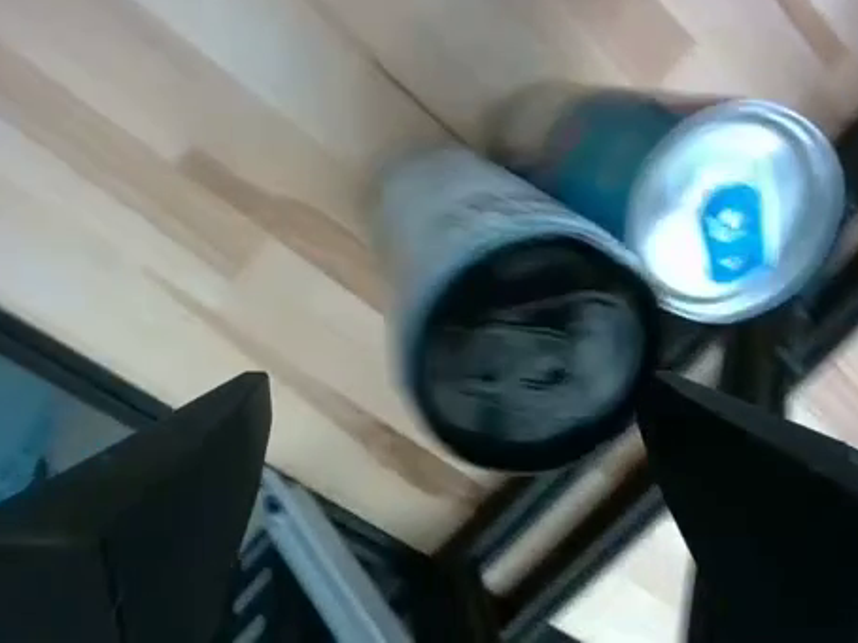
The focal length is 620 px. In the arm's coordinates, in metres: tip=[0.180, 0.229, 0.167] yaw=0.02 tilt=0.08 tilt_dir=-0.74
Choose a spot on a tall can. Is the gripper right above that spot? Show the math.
Tall can: at (520, 318)
Where the gripper would land: (458, 357)
Error right in the picture ≈ 0.012 m
Error up in the picture ≈ 0.009 m
Picture right, in the arm's axes = (cos(yaw), sin(yaw)) = (cos(0.02), sin(0.02)) = (1.000, 0.020)
Picture up, in the arm's axes = (-sin(yaw), cos(yaw)) = (-0.020, 1.000)
Move = error right × picture right + error up × picture up = 0.012 × (1.000, 0.020) + 0.009 × (-0.020, 1.000) = (0.012, 0.009) m
Goal = tip + move = (0.180, 0.229) + (0.012, 0.009) = (0.192, 0.238) m
Length of the move = √(0.012² + 0.009²) = 0.015 m
Lined up (within 0.02 m)? 0.015 < 0.02, so yes
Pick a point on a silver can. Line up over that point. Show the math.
Silver can: at (739, 188)
Where the gripper would land: (458, 357)
Error right in the picture ≈ 0.068 m
Error up in the picture ≈ 0.028 m
Picture right, in the arm's axes = (cos(yaw), sin(yaw)) = (cos(0.02), sin(0.02)) = (1.000, 0.020)
Picture up, in the arm's axes = (-sin(yaw), cos(yaw)) = (-0.020, 1.000)
Move = error right × picture right + error up × picture up = 0.068 × (1.000, 0.020) + 0.028 × (-0.020, 1.000) = (0.067, 0.029) m
Goal = tip + move = (0.180, 0.229) + (0.067, 0.029) = (0.247, 0.258) m
Length of the move = √(0.067² + 0.029²) = 0.073 m
Lined up before moving (within 0.02 m)? 0.073 ≥ 0.02, so no
